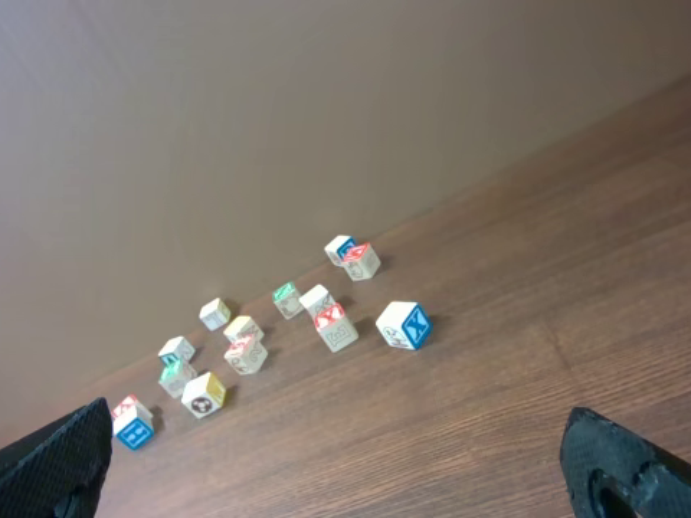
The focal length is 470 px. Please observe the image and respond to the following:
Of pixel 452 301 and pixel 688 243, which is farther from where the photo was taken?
pixel 452 301

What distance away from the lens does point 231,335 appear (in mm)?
550

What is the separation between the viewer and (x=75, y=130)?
566 mm

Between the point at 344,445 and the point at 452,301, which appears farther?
the point at 452,301

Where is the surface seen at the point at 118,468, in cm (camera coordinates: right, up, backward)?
(-24.2, -22.4, -49.1)

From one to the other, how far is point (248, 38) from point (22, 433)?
70.4cm

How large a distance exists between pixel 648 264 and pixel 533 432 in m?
0.160

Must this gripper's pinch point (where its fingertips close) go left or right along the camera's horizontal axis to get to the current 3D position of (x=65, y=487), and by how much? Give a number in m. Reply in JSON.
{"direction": "left", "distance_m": 0.046}

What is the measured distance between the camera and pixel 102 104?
0.552m

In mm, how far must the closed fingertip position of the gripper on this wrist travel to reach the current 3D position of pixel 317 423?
311

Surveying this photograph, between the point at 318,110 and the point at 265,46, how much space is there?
0.302 ft

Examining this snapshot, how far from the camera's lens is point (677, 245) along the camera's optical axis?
343 mm

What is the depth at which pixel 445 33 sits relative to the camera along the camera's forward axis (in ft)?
1.727

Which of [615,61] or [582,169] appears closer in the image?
[582,169]

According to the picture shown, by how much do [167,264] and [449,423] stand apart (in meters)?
0.477

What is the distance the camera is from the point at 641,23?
20.72 inches

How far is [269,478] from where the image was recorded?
0.366 meters

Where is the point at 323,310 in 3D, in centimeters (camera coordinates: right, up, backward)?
(-2.4, -5.5, -50.5)

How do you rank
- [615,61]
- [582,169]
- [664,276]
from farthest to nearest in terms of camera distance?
[615,61] > [582,169] > [664,276]

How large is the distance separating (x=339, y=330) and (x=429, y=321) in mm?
94

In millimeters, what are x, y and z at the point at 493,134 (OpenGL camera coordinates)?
(182, 154, -580)

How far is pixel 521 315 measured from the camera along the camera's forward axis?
0.368 m

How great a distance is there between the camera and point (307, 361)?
0.471 meters

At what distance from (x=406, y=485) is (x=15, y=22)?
616 millimetres

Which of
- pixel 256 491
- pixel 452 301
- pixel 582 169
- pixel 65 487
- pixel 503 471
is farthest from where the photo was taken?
pixel 582 169

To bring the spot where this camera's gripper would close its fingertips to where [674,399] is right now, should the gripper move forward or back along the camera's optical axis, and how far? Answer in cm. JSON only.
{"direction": "forward", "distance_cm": 15.9}

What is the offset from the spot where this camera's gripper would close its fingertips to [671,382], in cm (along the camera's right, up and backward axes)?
(18.4, -3.4, -16.8)
